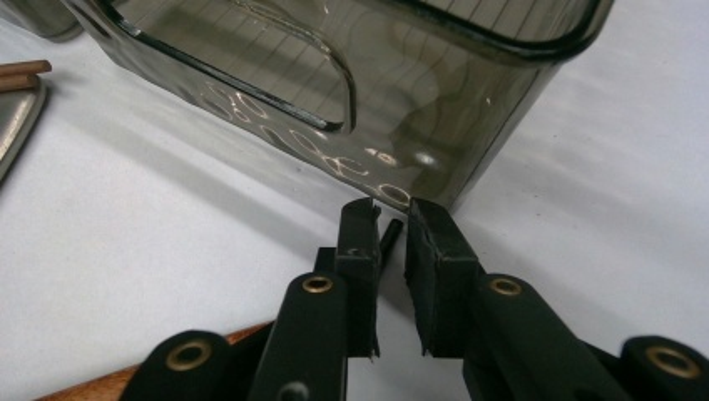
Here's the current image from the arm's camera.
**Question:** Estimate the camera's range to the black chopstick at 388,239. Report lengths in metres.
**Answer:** 0.118 metres.

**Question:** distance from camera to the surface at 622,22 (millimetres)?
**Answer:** 152 millimetres.

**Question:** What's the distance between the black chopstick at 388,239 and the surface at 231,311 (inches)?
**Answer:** 2.1 inches.

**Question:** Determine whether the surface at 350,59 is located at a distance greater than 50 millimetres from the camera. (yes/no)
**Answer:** Yes.

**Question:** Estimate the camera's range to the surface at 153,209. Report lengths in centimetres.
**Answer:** 12.3 centimetres.

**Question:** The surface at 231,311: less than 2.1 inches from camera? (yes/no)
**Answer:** No.

